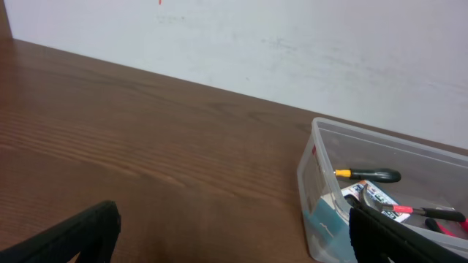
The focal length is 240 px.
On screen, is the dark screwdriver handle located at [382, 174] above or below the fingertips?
Above
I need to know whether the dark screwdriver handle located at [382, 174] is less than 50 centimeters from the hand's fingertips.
Yes
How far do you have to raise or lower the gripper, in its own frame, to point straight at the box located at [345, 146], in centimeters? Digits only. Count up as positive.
-11.5
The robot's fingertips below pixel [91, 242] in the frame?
No
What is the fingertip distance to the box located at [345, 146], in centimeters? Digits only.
33.2
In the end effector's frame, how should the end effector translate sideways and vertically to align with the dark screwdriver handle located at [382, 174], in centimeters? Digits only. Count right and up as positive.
[23.5, -15.6]
